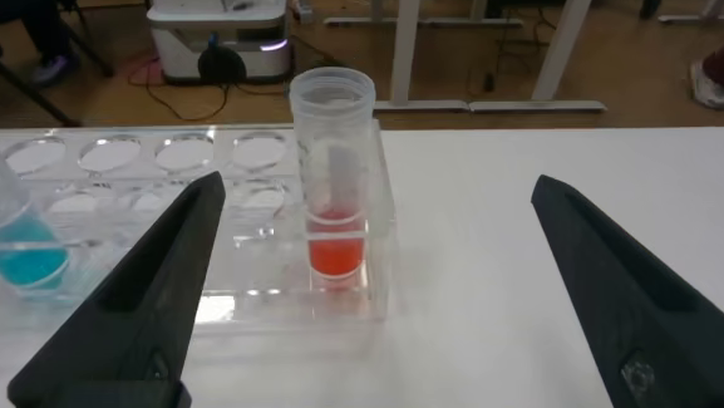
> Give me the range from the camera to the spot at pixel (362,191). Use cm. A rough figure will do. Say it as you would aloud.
Seventeen centimetres.
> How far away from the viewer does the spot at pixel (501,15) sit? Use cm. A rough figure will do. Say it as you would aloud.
Two hundred fifty-five centimetres.
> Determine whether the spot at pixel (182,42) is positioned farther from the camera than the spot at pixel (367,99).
Yes.
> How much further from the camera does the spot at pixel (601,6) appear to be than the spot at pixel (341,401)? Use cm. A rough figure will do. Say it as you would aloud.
Two hundred fifty-two centimetres.
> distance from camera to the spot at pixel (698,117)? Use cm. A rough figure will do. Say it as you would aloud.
One hundred seventy-six centimetres.
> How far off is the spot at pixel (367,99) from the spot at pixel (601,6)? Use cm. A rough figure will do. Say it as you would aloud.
Three hundred twenty-six centimetres.
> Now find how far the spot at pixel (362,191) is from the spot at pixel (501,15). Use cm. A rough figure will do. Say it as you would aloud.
Two hundred seventy-nine centimetres.
